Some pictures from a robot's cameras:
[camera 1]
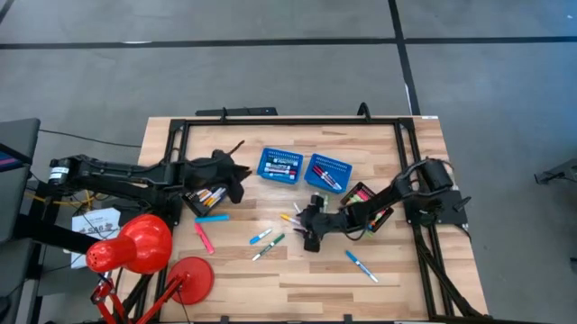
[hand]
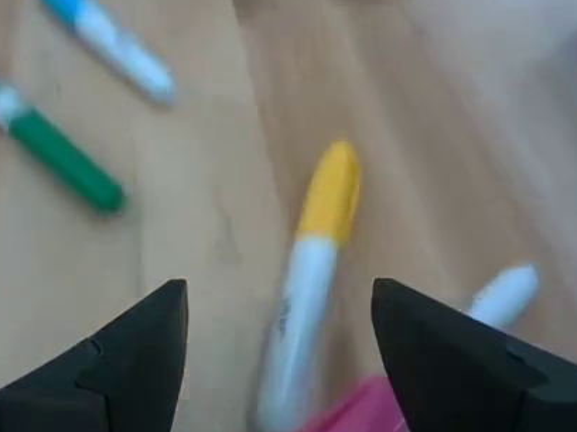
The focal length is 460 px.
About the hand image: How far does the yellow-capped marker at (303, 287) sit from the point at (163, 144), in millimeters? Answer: ~68 millimeters
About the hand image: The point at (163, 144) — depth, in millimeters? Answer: ~149 millimeters
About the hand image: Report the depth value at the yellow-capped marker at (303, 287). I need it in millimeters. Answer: ~122 millimeters
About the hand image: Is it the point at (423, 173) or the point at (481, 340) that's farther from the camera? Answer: the point at (423, 173)
